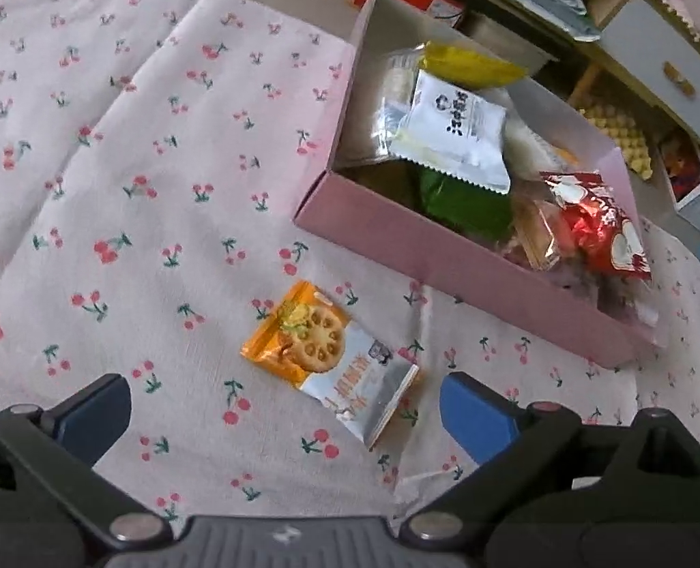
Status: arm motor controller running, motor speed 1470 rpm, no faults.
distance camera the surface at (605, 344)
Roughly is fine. about 30cm
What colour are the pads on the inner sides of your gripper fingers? Blue
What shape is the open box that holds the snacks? Rectangular
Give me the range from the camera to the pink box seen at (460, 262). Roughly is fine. about 26cm
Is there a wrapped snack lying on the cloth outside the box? Yes, one wrapped snack is lying on the cloth between your gripper fingers.
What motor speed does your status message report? 1470 rpm
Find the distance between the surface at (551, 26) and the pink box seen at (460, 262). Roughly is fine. about 93cm
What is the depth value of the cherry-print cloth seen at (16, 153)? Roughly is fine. about 21cm
